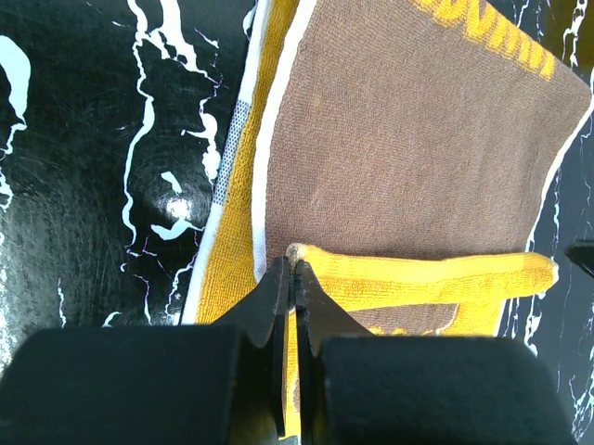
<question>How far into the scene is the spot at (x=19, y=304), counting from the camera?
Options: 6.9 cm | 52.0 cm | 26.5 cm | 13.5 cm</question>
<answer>13.5 cm</answer>
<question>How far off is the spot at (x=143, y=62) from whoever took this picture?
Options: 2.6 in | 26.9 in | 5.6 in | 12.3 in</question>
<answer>5.6 in</answer>
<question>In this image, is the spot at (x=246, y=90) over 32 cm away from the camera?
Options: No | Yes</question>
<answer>No</answer>
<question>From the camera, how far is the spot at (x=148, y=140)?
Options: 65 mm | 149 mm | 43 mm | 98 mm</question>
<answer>149 mm</answer>
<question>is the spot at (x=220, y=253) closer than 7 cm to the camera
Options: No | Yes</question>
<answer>No</answer>
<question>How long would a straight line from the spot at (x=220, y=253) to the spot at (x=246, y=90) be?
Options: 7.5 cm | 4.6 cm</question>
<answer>7.5 cm</answer>
